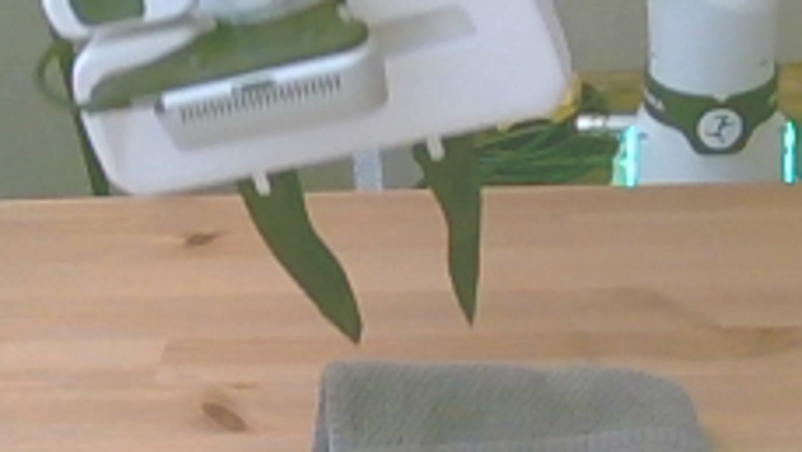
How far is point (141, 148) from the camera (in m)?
0.578
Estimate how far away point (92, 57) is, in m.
0.547
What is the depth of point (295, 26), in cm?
52.6
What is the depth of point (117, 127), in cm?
57.2
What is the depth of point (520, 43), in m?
0.535
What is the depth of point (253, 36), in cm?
54.5
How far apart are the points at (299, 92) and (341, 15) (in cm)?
3.9
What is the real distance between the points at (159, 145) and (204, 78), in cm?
4.0
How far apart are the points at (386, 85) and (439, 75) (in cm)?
2.2
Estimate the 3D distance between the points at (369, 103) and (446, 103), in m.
0.032
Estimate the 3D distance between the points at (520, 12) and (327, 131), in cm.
9.7
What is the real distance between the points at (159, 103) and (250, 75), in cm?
4.2
